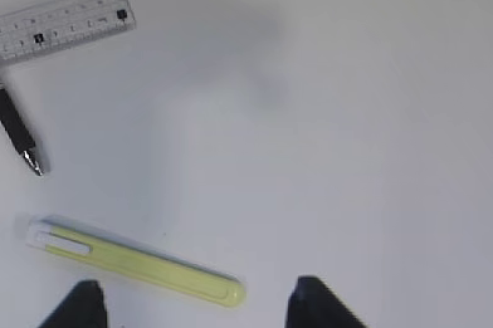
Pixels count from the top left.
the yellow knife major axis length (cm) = 12.9
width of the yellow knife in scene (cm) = 1.7
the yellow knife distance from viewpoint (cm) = 35.2
